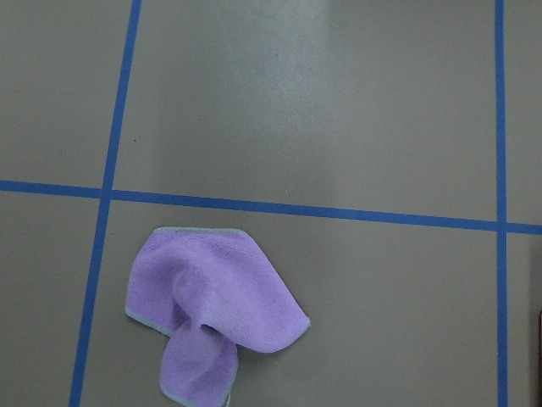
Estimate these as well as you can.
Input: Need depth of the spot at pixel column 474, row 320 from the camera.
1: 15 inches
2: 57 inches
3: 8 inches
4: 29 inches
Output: 1
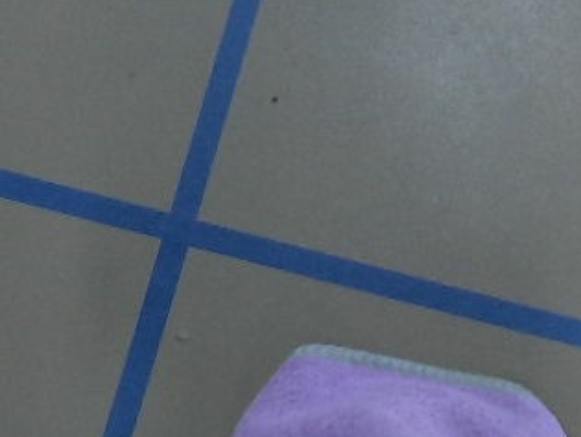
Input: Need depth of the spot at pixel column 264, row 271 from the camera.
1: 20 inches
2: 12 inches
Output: 2
